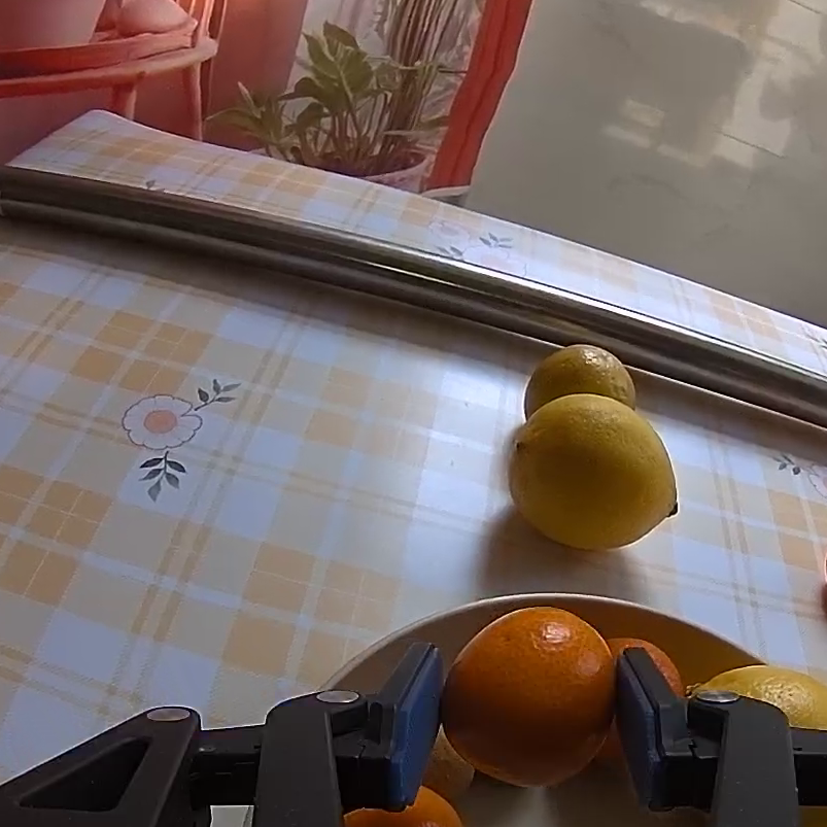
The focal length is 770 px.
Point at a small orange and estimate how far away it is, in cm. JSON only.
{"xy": [529, 687], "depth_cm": 13.4}
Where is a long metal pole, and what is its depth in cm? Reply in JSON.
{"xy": [272, 241], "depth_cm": 35.1}
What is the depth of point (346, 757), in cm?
10.1
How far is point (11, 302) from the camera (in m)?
0.291
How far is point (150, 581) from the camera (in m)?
0.225
